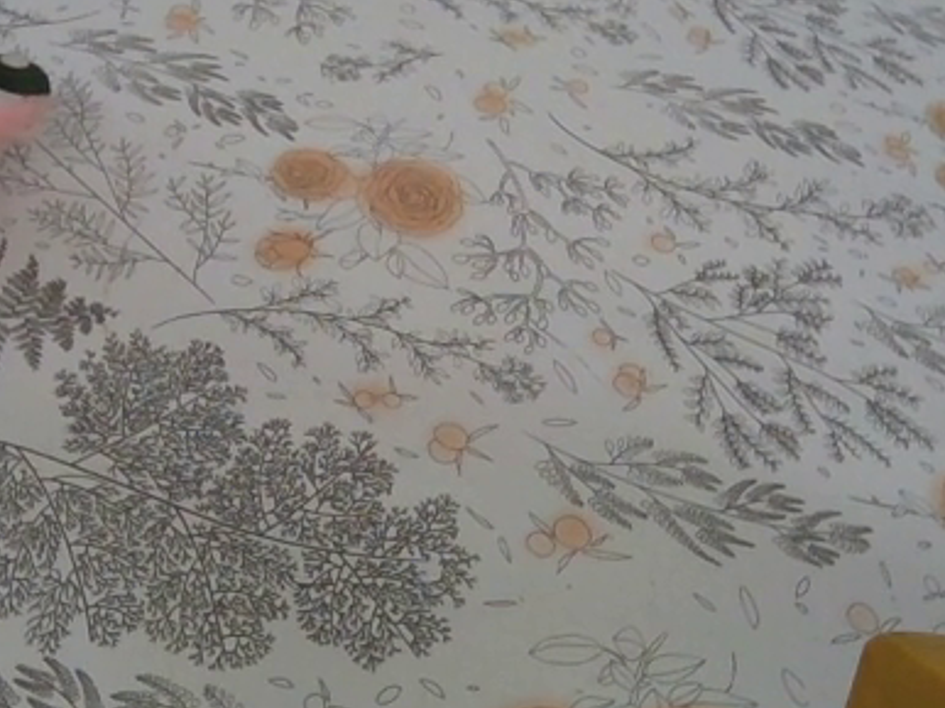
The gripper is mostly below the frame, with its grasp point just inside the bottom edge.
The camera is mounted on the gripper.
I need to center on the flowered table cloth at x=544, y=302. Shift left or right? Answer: right
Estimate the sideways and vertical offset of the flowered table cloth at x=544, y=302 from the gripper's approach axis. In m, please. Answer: right 0.061 and down 0.069
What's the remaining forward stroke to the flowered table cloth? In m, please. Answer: 0.250
